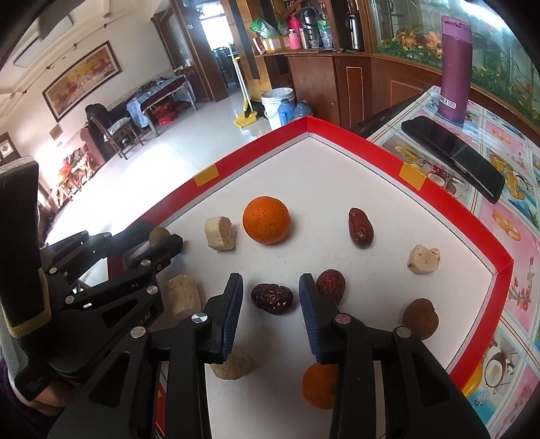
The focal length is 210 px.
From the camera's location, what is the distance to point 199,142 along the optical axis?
2.110 m

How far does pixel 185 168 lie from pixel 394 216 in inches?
78.12

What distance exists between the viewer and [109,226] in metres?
1.642

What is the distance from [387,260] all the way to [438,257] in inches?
1.60

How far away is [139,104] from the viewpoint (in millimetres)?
2307

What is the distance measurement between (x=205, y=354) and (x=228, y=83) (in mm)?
4375

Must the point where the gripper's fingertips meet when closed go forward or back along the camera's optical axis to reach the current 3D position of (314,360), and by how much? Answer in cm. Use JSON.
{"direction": "back", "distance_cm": 2.5}

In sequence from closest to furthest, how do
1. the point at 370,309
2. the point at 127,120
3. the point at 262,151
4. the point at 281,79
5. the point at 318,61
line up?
the point at 370,309, the point at 262,151, the point at 318,61, the point at 281,79, the point at 127,120

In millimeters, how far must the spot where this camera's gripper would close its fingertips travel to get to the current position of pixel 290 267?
21

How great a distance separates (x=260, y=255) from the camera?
153mm

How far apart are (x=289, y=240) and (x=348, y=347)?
0.332 ft

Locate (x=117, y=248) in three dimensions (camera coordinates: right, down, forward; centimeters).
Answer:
(-12.6, 1.9, 14.0)

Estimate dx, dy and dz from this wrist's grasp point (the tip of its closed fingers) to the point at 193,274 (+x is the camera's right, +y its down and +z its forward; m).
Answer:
(-0.061, 0.002, 0.026)

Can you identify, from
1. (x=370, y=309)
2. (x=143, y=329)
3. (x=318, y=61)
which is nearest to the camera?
(x=143, y=329)

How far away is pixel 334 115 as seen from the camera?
1.288 metres

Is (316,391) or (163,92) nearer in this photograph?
(316,391)

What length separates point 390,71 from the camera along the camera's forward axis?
0.809 m

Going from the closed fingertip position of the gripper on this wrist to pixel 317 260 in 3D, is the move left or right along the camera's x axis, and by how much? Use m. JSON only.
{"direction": "right", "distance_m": 0.033}

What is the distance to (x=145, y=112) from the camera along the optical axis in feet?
8.141

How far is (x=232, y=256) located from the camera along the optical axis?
0.516 ft

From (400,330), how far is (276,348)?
7.6cm

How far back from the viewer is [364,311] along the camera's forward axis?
0.375 feet

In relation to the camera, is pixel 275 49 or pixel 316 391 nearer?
pixel 316 391

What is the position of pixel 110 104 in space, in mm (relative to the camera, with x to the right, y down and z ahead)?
(-3313, -2526, 2827)

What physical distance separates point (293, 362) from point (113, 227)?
84.05 inches

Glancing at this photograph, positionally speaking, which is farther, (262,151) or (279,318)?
(262,151)

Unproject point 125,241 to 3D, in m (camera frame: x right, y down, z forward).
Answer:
(-0.122, 0.013, 0.146)
